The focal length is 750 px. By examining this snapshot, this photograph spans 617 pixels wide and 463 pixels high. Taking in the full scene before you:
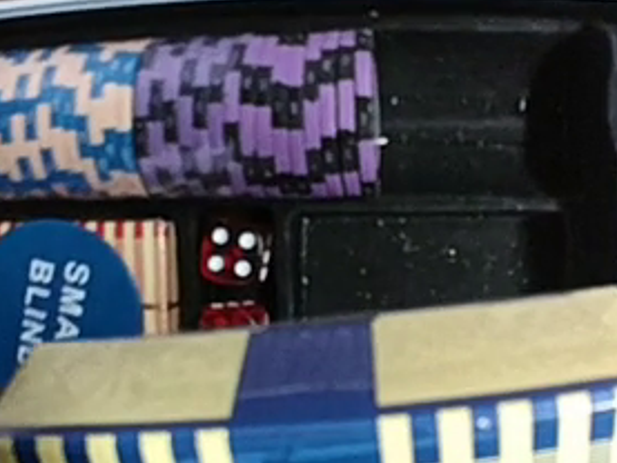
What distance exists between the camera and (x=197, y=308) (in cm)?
18.9

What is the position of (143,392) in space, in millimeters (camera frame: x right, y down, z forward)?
(-14, 14, 62)

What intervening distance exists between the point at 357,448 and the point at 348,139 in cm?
11.0

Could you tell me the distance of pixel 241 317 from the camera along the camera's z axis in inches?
7.51

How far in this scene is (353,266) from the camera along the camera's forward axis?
0.644 feet

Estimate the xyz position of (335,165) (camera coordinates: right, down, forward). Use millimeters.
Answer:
(6, -14, 164)

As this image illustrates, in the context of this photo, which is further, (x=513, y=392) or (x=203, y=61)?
(x=203, y=61)

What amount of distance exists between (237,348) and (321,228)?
0.428 ft

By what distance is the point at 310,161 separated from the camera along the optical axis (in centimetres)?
16.2

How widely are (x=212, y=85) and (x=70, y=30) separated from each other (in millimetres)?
53

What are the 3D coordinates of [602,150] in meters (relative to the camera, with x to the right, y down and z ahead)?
(0.069, -0.019, 0.167)

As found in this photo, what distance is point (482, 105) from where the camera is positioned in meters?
0.19

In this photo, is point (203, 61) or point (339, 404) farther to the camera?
point (203, 61)

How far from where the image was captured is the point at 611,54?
16.2cm

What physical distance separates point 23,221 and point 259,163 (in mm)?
66

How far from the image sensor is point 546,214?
7.36 inches

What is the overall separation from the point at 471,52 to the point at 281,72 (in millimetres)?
55

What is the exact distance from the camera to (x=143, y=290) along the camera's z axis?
0.585ft

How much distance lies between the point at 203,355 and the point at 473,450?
0.03 metres

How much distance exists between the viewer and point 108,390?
6.3 centimetres

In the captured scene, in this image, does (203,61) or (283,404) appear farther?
(203,61)
